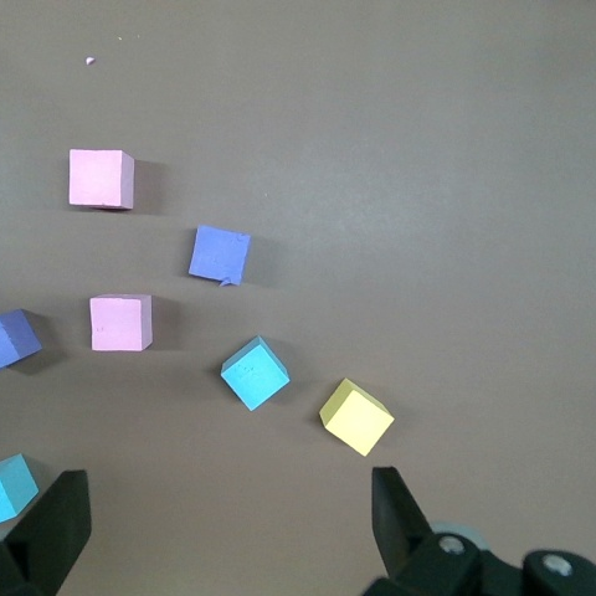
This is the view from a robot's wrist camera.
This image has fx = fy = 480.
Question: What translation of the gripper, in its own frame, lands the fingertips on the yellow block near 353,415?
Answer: It's 12.2 cm to the right, 12.7 cm down and 40.2 cm forward in the gripper's frame.

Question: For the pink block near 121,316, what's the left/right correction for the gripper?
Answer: 15.3 cm to the left or so.

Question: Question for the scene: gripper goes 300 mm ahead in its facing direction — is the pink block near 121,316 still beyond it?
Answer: Yep

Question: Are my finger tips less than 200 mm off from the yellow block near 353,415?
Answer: Nope

